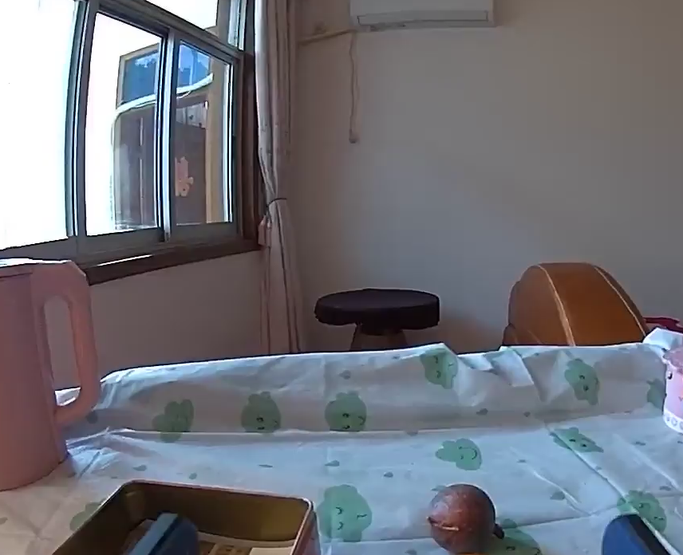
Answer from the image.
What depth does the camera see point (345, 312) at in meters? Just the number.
2.21

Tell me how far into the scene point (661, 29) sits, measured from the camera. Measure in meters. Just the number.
2.13

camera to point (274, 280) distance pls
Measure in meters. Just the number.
2.52

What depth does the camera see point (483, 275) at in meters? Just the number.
2.57

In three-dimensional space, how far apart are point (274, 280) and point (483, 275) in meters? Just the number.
1.11

